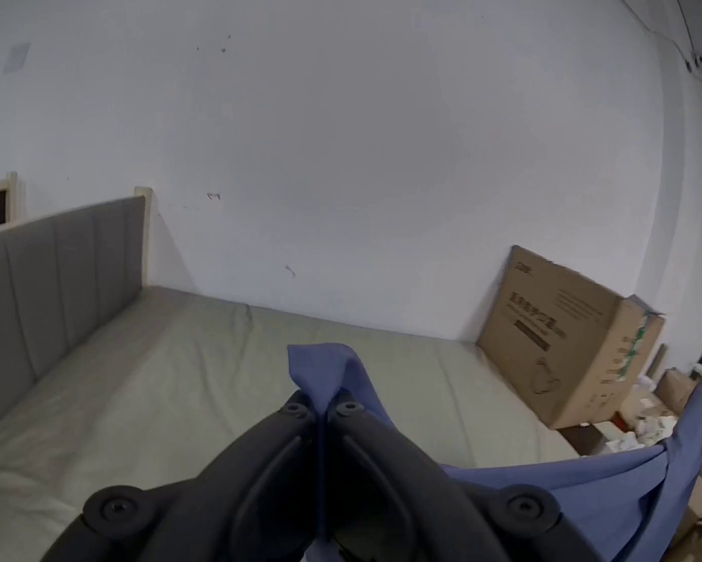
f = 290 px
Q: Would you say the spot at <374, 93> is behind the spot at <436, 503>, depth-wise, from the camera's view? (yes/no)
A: Yes.
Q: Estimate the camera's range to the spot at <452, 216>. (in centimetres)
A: 111.1
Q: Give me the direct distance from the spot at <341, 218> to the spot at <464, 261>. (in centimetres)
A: 55.6
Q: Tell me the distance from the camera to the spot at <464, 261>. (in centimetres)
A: 118.8
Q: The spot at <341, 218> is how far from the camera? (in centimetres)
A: 105.0
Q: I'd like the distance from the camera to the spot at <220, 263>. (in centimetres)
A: 103.0
